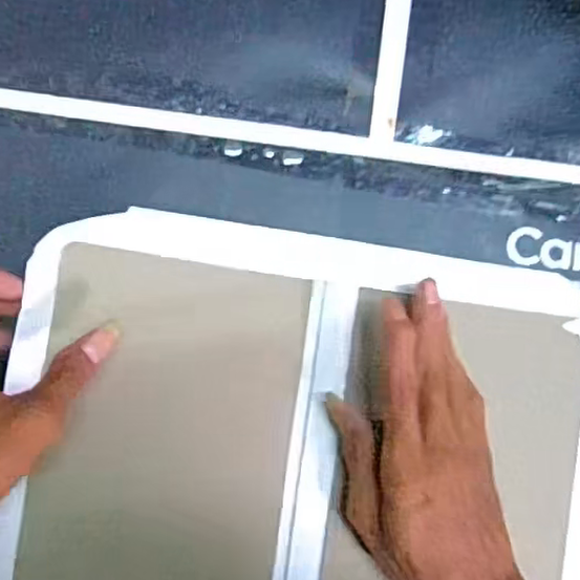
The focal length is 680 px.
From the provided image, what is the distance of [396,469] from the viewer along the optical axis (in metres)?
0.358

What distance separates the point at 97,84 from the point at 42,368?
0.560ft

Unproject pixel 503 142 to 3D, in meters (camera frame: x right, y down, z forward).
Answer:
(0.133, -0.091, 0.440)

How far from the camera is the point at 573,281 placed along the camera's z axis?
42.4 centimetres

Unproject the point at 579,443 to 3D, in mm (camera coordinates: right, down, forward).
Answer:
(175, 93, 416)

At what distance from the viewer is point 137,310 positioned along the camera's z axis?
0.389 metres

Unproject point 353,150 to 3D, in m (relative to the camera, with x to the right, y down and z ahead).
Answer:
(0.038, -0.083, 0.419)

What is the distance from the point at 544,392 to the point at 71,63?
1.133 ft

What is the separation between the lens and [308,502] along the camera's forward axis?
15.49 inches

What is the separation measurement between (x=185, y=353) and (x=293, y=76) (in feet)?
0.590

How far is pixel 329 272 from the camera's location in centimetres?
41.2

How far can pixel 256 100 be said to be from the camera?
0.416m

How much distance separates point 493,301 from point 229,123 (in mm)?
192

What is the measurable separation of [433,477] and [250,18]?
28.7 cm

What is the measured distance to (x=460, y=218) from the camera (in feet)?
1.389

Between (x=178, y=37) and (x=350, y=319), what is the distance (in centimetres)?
19.7

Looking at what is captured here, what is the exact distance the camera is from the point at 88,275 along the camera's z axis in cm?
37.6

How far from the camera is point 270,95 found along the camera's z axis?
417mm
